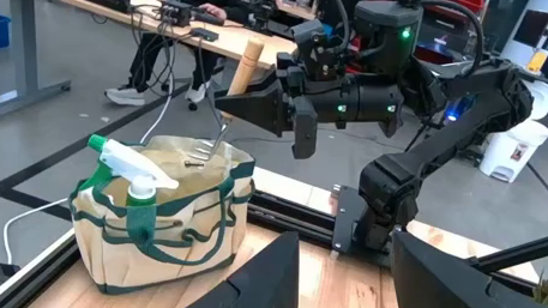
Input: Checking: how far is the green-and-white spray bottle at (x=130, y=180) from my camera right now? [cm] Round it.
Output: Around 40cm
Input: The gripper needs to line up with the green-and-white spray bottle at (x=130, y=180); what side-to-side move does that take? [cm] Round it.
Output: 20cm left
